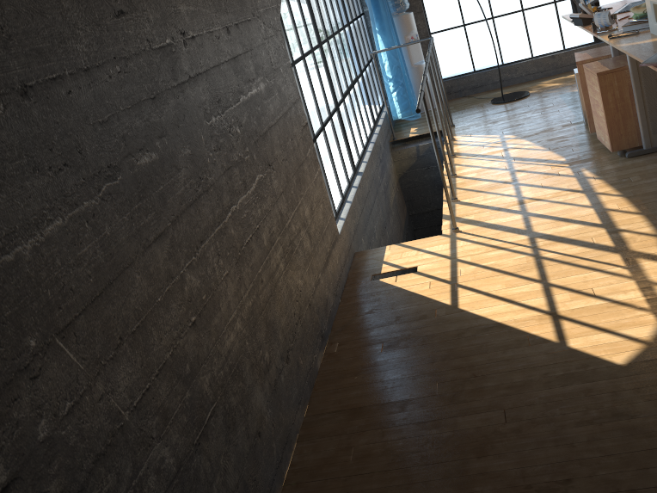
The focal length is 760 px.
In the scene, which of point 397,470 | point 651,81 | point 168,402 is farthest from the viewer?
point 651,81

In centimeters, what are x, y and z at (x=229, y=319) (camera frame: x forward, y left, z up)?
(241, 31, -22)

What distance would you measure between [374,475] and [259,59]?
1.79m

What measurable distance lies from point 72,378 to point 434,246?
2.87 meters

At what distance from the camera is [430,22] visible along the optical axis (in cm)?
2256

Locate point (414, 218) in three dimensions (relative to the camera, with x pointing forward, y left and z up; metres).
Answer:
(7.29, -0.82, 0.27)

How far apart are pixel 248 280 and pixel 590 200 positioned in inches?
93.3

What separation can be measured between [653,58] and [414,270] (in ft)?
11.7

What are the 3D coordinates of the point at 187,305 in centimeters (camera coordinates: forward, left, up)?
(214, 39, -16)

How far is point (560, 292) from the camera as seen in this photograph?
330 cm

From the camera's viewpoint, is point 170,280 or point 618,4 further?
point 618,4

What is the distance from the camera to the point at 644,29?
4.56 meters

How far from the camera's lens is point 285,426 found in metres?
2.73

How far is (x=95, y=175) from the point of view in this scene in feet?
5.83

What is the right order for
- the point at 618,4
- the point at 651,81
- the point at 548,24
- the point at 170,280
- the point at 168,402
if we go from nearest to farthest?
the point at 168,402
the point at 170,280
the point at 651,81
the point at 618,4
the point at 548,24

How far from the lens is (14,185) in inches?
58.2

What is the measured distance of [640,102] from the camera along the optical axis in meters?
4.55

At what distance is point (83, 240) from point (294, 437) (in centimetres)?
138

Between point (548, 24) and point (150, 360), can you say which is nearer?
point (150, 360)

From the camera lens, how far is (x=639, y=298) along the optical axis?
307 centimetres

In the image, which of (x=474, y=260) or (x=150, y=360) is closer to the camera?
(x=150, y=360)

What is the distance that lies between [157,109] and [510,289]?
1.93 m

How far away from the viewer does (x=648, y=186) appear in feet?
13.6
